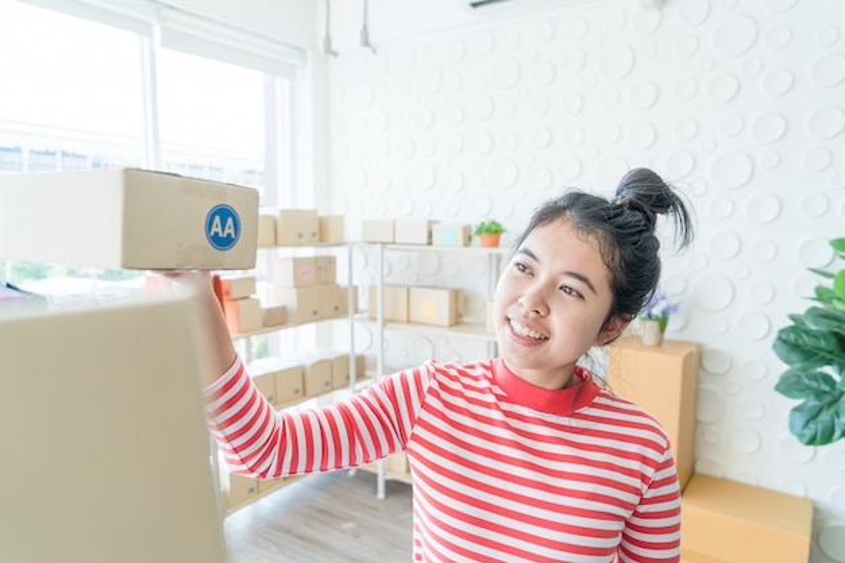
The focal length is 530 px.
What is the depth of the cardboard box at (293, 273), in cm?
280.9
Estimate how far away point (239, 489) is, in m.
2.52
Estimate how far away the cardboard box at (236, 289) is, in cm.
247.1
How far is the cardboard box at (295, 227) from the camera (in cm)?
267.6
